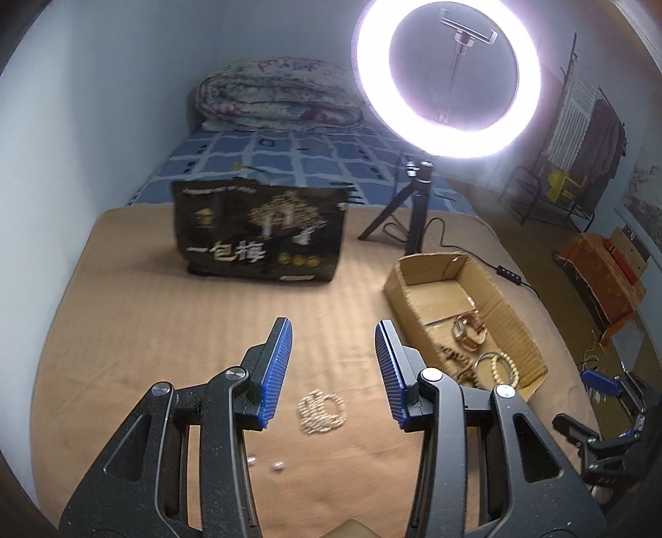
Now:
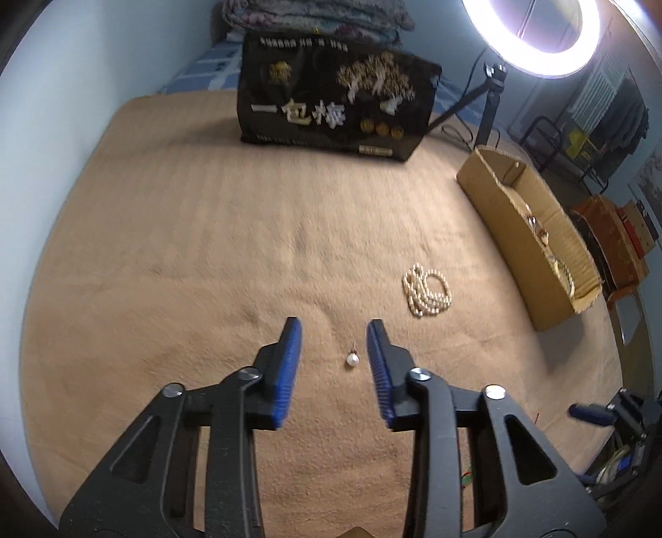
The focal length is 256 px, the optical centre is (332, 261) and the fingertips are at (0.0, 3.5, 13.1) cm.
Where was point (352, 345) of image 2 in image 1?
[252, 451]
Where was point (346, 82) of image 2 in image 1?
[259, 221]
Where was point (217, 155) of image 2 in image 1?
[167, 286]
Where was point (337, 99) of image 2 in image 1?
[255, 238]
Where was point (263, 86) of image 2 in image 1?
[193, 230]
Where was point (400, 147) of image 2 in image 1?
[320, 271]
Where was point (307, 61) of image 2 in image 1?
[225, 206]
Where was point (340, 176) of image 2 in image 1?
[261, 308]
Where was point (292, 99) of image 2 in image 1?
[217, 241]
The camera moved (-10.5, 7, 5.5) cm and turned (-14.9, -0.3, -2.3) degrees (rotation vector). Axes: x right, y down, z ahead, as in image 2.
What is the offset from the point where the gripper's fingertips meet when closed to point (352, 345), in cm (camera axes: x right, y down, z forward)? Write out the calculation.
In image 1: (252, 451)
Lens distortion: too large to triangulate
Estimated depth ≈ 18.8 cm
Right of the camera ≈ 1.5 cm
Down from the camera ≈ 6.5 cm
Offset = (right, down, depth) − fingertips = (1.5, 6.5, 18.8) − (0.0, 3.5, 13.1) = (1.5, 3.0, 5.7) cm
Would closing now pinch that exact spot? no
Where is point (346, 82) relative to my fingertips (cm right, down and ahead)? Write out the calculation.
In image 1: (259, 221)
Lens distortion: too large to triangulate
Estimated depth ≈ 23.9 cm
Right of the camera ≈ 1.6 cm
Down from the camera ≈ -20.4 cm
Offset = (right, down, depth) − fingertips = (1.6, -20.4, 23.9) − (0.0, 3.5, 13.1) = (1.6, -23.9, 10.8) cm
Would closing now pinch that exact spot? no
